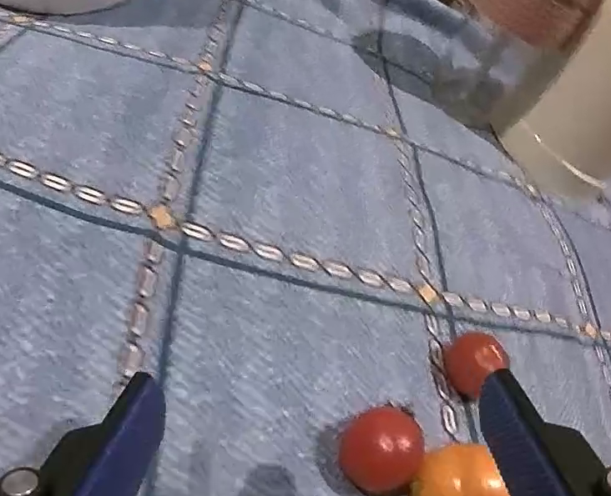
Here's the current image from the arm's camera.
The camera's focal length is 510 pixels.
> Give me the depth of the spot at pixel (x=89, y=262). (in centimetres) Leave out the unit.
17.7
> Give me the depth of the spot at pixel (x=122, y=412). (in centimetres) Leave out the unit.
9.6
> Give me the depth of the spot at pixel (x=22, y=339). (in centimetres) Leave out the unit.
14.7
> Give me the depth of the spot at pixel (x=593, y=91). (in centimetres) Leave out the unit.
34.4
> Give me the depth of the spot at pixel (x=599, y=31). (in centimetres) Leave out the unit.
32.2
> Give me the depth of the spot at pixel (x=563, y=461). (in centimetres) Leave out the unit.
7.8
